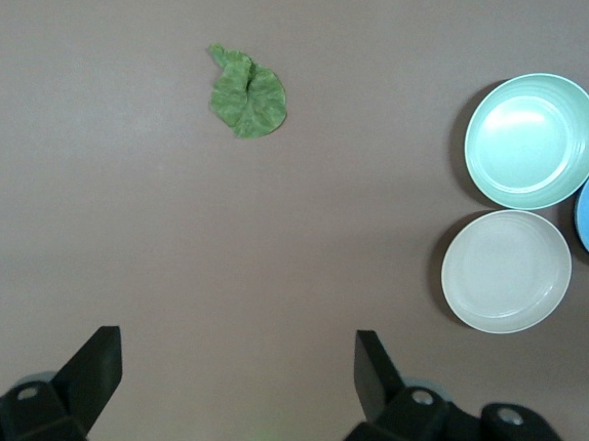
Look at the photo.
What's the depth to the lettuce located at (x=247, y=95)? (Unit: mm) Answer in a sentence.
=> The picture puts the lettuce located at (x=247, y=95) at a depth of 590 mm.
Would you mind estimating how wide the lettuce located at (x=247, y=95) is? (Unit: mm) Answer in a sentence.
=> The width across the lettuce located at (x=247, y=95) works out to 105 mm.
